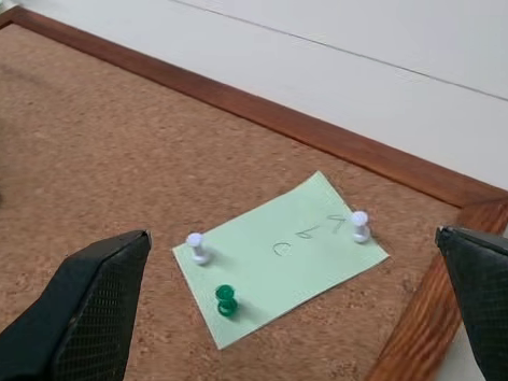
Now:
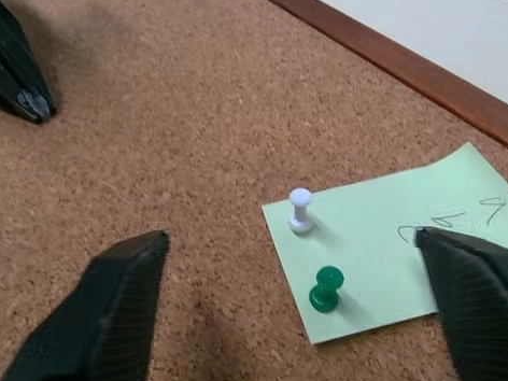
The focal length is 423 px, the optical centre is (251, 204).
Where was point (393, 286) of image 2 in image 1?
[275, 284]
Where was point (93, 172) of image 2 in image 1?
[29, 263]
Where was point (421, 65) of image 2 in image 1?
[267, 106]
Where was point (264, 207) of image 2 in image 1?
[174, 251]
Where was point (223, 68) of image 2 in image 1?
[114, 146]
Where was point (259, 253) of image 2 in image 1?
[177, 288]
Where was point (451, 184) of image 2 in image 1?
[303, 197]
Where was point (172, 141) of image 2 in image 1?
[88, 219]
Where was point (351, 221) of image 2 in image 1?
[238, 244]
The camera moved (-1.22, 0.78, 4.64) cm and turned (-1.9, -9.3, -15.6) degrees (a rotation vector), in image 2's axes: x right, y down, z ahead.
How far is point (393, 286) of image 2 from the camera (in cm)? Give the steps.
Match in image 1: (275, 284)
Lens distortion: small
Without the rotation = (275, 284) rotated by (1.9, 9.3, 15.6) degrees = (323, 284)
Disparity in x = 323 − 393 = -70 px
Pixels from centre = 323 − 251 = 72 px
Depth = (focal length × move right − pixels from centre × move ahead) ÷ disparity = (423 × (-1.22) − 72 × 4.64) ÷ (-70) = (-516.06 − 334.08) ÷ (-70) = -850.14 ÷ (-70) = 12.1 cm
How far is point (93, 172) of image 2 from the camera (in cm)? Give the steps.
Match in image 1: (29, 263)
Lens distortion: small
Without the rotation = (29, 263) rotated by (1.9, 9.3, 15.6) degrees = (105, 197)
Disparity in y = 197 − 172 = 25 px
Pixels from centre = 197 − 204 = -7 px
Depth = (focal length × move down − pixels from centre × move ahead) ÷ disparity = (423 × 0.78 − (-7) × 4.64) ÷ 25 = (329.94 − (-32.48)) ÷ 25 = 362.42 ÷ 25 = 14.5 cm
